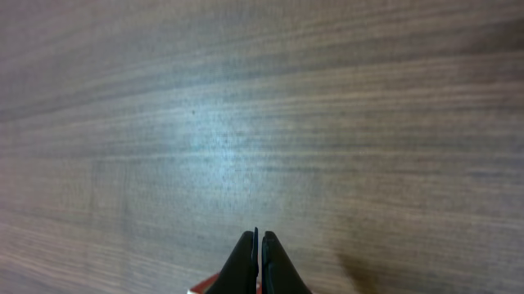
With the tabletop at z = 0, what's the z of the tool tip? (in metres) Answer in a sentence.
The tips are 0.046 m up.
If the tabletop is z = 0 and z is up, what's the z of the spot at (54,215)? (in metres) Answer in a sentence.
Its height is 0.000 m.
